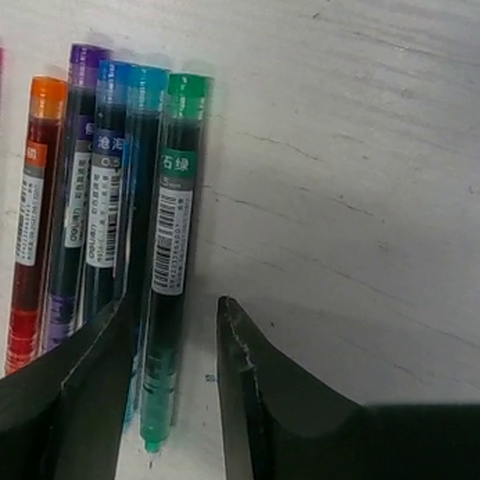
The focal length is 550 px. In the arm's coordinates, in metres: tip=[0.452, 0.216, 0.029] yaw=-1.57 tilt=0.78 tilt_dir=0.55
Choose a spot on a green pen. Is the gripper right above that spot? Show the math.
Green pen: pixel (169, 228)
Where the gripper would land: (180, 304)
Offset right in the picture ~ -0.002 m
Offset up in the picture ~ 0.022 m
Picture right, in the arm's axes = (cos(yaw), sin(yaw)) = (cos(-1.57), sin(-1.57)) = (0.001, -1.000)
Picture up, in the arm's axes = (-sin(yaw), cos(yaw)) = (1.000, 0.001)
Move = offset right * picture right + offset up * picture up = -0.002 * (0.001, -1.000) + 0.022 * (1.000, 0.001) = (0.022, 0.002) m
Target = tip + move = (0.452, 0.216) + (0.022, 0.002) = (0.474, 0.218) m
Distance to move = sqrt(0.022**2 + 0.002**2) = 0.022 m
Lined up (within 0.02 m)? 0.022 >= 0.02, so no
